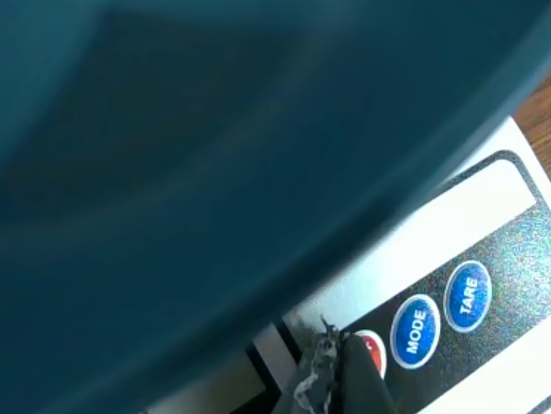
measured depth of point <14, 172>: 106 millimeters.
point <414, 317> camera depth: 104 millimeters.
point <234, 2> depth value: 111 millimeters.
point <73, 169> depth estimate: 105 millimeters.
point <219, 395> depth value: 100 millimeters.
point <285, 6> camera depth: 110 millimeters.
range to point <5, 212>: 103 millimeters.
